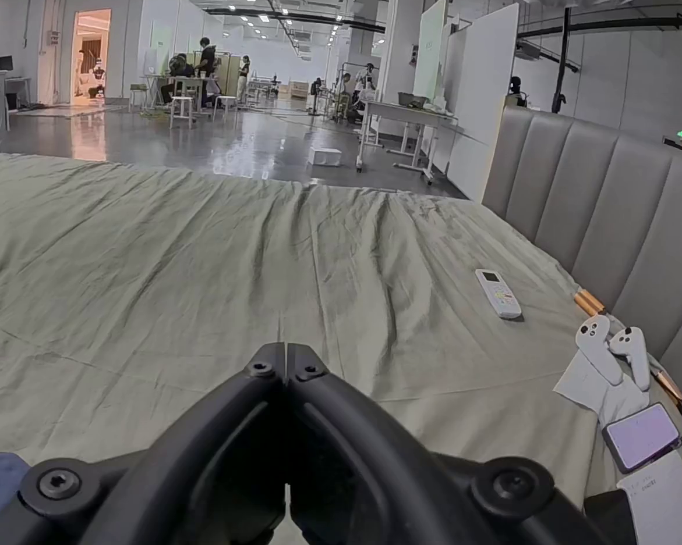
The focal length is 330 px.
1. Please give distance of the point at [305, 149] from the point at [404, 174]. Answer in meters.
Roughly 1.3 meters.
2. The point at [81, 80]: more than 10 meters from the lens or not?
No.
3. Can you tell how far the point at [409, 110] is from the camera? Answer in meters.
Roughly 3.0 meters.
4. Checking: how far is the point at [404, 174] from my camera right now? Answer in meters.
Roughly 3.5 meters.
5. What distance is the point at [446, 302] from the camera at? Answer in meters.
Roughly 0.5 meters.
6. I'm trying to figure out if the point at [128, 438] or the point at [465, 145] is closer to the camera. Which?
The point at [128, 438].
